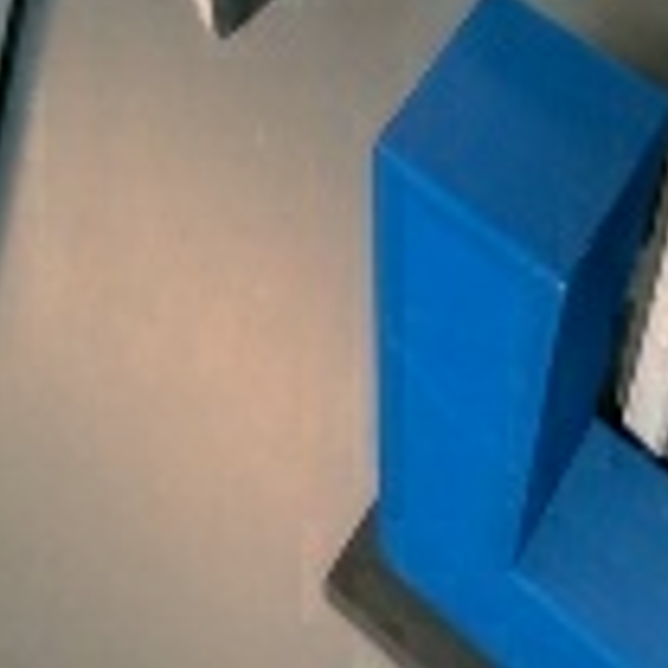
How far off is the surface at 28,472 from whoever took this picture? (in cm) around 31.3 cm
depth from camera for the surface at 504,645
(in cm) around 19.8 cm
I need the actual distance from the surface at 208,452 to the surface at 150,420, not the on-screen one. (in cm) around 2.0 cm
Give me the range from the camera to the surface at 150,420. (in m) around 0.286 m
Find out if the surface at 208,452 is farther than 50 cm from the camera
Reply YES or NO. NO
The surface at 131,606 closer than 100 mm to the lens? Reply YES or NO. NO
